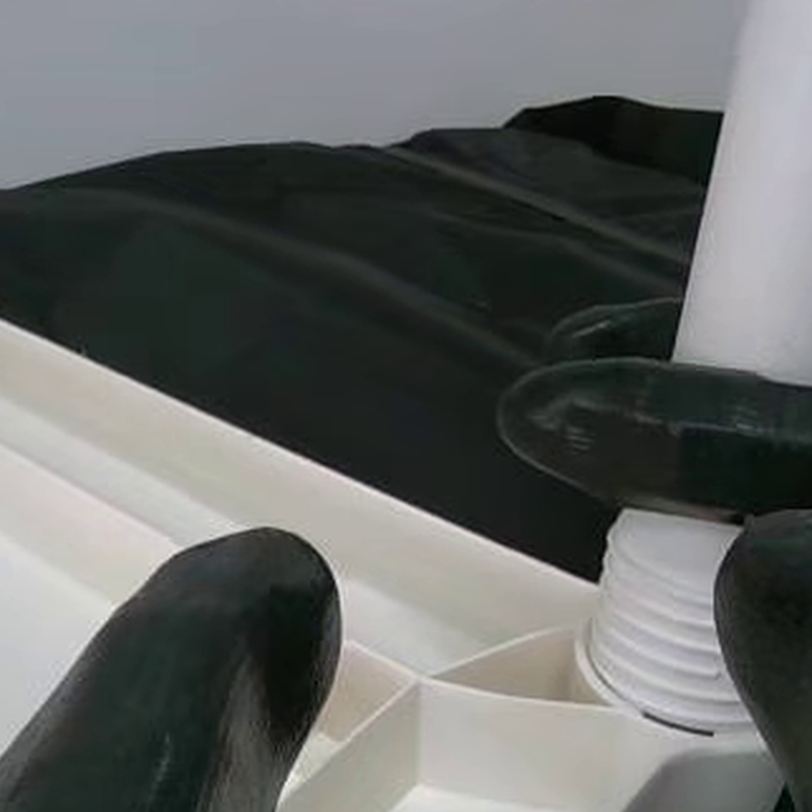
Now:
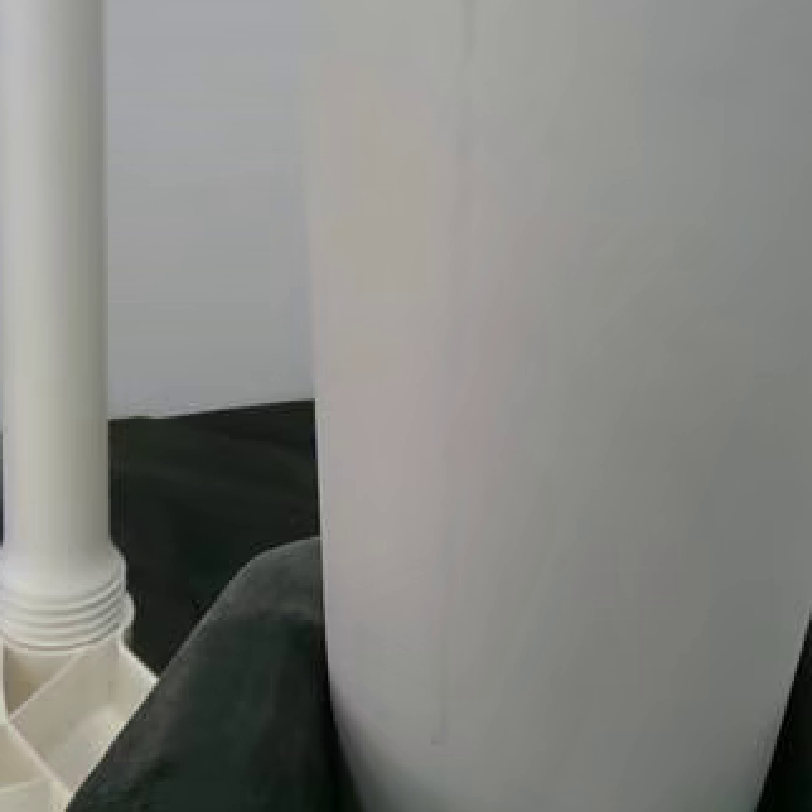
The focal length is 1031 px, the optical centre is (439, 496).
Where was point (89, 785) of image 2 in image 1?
on the gripper
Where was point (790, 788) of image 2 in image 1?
on the gripper
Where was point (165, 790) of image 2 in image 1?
on the gripper
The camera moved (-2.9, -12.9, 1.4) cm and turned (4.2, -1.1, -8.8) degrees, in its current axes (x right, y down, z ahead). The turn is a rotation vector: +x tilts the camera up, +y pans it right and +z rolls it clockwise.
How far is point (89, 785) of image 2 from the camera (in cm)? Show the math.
Same point in image 1: it moves with the camera, so can't triangulate
Estimated depth ~ 6.1 cm
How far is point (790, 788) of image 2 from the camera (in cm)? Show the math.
Same point in image 1: it moves with the camera, so can't triangulate
Estimated depth ~ 6.8 cm
